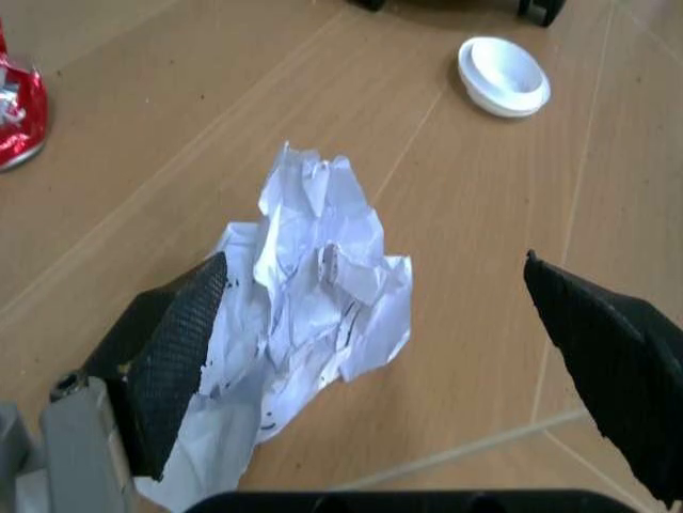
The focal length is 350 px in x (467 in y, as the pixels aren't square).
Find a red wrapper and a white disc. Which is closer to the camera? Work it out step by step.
Red wrapper: at (16, 118), depth ~ 24.5 cm
White disc: at (503, 78), depth ~ 36.0 cm
Depths: 24.5 < 36.0
Closer to the camera: red wrapper
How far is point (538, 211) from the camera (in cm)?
30.3
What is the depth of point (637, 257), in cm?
29.3
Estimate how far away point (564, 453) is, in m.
0.21
